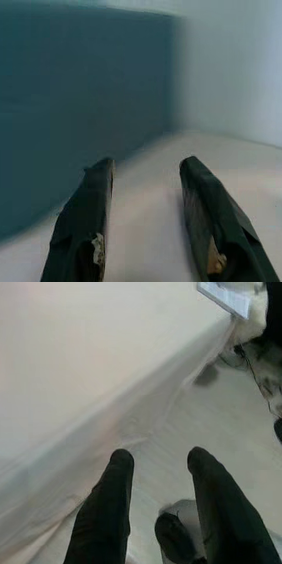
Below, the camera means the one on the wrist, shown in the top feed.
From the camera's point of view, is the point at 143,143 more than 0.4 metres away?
Yep
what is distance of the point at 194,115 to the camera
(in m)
Roughly 0.910 metres
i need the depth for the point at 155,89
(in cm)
Roughly 75.8 centimetres
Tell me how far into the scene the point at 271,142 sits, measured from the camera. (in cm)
Roughly 81.4 centimetres
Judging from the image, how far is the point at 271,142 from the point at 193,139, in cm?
Roughly 25.0 centimetres
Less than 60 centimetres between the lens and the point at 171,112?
Nope
